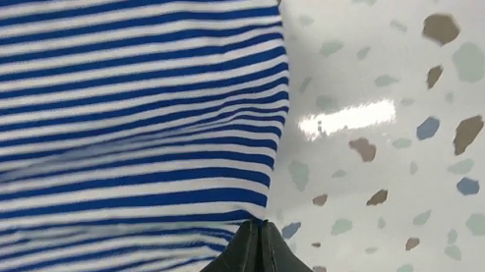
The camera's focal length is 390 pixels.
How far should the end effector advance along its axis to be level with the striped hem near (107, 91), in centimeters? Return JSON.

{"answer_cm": 10.5}

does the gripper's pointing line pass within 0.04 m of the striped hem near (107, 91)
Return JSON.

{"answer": false}

